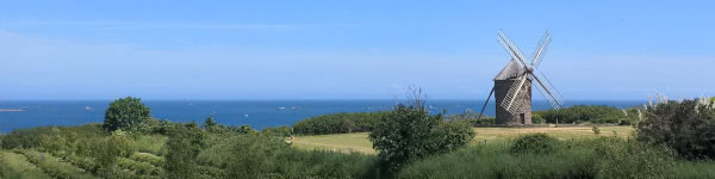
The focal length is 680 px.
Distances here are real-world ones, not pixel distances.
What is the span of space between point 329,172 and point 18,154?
23512 millimetres

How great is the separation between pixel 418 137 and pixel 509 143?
391cm

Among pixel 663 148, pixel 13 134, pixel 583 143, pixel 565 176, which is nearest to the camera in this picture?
pixel 663 148

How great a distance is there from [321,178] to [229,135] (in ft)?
37.7

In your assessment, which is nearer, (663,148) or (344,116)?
(663,148)

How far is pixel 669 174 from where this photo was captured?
16656 mm

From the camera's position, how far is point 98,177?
26.4 metres

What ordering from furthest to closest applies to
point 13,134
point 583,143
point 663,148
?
point 13,134 > point 583,143 > point 663,148

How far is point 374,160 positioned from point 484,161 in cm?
476

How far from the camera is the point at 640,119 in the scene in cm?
2189

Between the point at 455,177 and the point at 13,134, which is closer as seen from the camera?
the point at 455,177

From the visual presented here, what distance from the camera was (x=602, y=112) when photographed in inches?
1916

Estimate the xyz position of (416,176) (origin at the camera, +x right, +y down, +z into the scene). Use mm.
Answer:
(1970, 2885, 22766)

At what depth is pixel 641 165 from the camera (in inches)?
545

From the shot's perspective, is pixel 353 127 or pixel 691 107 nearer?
pixel 691 107

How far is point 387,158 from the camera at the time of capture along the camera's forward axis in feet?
79.4

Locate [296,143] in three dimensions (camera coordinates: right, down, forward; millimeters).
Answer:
(-3283, 2900, 36469)

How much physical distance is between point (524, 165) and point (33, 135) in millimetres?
35531

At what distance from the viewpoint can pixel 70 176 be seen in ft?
85.4

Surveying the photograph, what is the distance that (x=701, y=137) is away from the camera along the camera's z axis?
800 inches

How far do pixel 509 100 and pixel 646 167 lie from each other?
1175 inches

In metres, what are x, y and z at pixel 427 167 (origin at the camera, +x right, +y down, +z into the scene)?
(2.33, 2.60, 22.75)

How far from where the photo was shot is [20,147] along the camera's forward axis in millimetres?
42562
